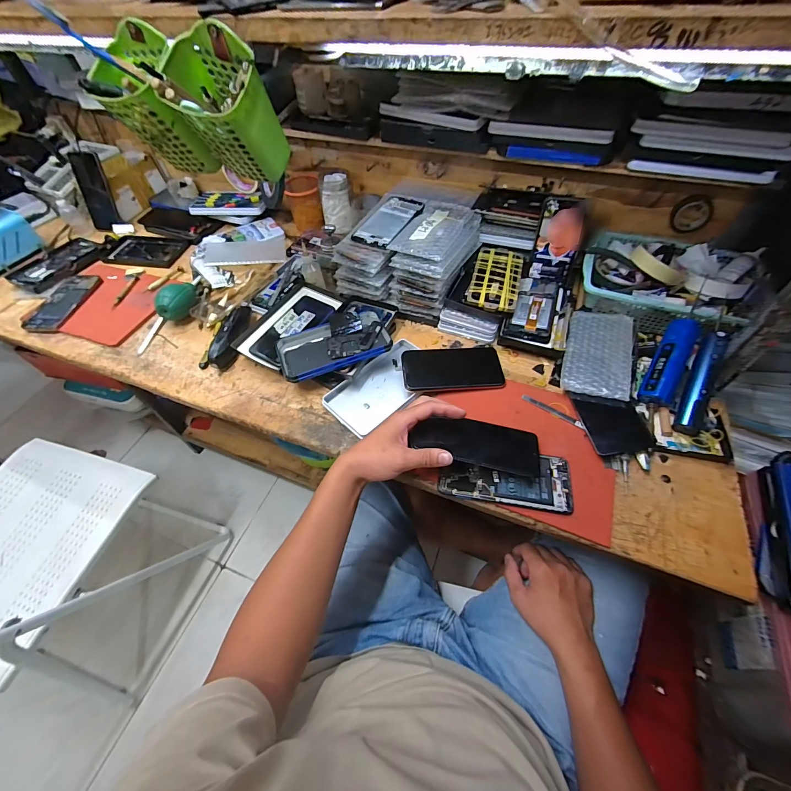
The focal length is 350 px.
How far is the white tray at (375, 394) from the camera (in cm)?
56.6
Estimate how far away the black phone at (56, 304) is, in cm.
71.9
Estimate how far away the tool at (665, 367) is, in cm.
51.3
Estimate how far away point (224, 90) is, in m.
0.383
